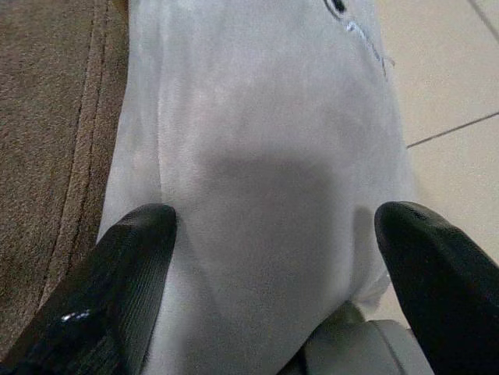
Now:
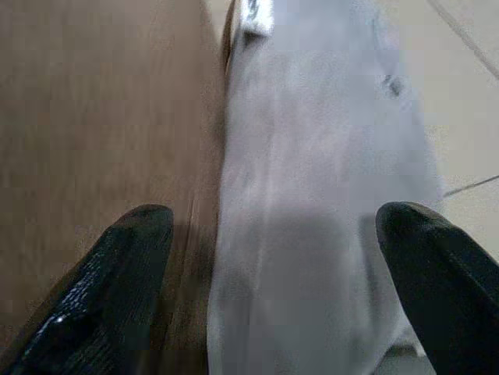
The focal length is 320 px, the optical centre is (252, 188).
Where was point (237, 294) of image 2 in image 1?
hidden
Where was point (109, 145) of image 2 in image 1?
out of view
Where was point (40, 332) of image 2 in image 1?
on the gripper
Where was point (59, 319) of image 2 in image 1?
on the gripper
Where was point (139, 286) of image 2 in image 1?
on the gripper
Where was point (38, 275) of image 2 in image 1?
out of view
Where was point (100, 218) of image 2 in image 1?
out of view
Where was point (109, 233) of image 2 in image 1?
on the gripper
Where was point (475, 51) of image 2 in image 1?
out of view
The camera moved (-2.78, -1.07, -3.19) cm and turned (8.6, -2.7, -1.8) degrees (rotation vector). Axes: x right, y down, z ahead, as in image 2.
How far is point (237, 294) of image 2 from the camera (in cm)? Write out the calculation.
Same point in image 1: hidden, so can't triangulate
Estimated depth ≈ 11.8 cm
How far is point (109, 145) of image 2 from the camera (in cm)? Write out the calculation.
Same point in image 1: out of view, so can't triangulate
Estimated depth ≈ 12.2 cm
